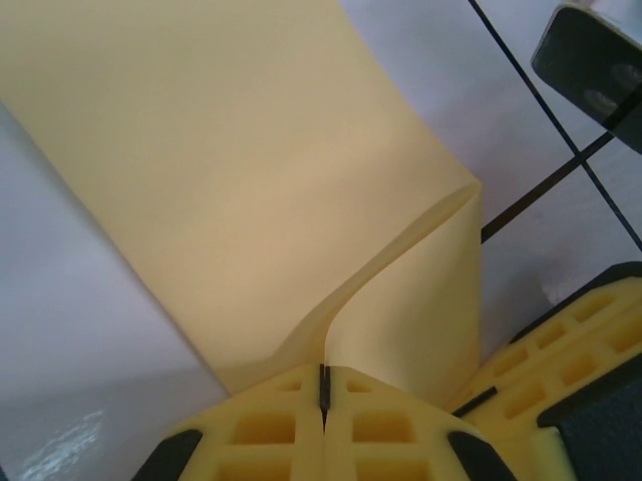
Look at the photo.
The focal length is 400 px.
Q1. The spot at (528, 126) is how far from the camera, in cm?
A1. 15.1 centimetres

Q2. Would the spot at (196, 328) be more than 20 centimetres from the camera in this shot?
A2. no

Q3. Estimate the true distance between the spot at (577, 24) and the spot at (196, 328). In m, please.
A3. 0.110 metres

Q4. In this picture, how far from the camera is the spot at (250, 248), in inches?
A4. 4.0 inches

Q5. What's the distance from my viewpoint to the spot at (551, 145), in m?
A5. 0.153 metres

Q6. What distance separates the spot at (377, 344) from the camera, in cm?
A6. 10.4 centimetres

